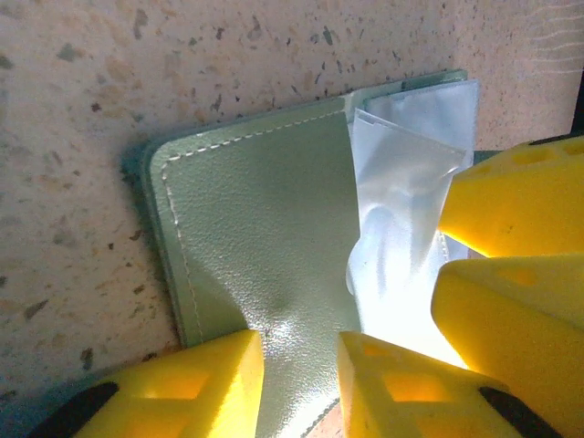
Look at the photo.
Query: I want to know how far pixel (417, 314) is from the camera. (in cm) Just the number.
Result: 15.6
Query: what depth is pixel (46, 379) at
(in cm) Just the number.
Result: 6.2
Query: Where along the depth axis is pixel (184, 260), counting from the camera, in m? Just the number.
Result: 0.075
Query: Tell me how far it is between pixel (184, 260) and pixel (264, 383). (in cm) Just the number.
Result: 4.5
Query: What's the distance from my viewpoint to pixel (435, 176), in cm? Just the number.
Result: 13.7
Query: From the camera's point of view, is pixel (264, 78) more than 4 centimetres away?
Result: yes
